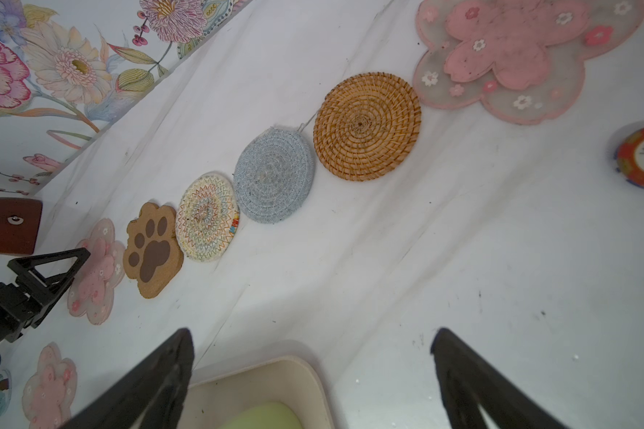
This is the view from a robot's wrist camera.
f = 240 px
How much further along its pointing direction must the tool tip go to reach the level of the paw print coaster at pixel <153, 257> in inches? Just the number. 8.5
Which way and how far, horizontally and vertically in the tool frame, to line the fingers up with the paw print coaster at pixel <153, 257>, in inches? left 8.5, then down 5.1
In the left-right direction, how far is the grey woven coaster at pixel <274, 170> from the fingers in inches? left 1.5
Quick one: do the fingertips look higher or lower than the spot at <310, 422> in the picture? higher
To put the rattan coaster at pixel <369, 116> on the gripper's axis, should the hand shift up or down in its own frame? up
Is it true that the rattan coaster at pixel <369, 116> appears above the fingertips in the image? yes
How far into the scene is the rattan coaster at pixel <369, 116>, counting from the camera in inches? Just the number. 9.6
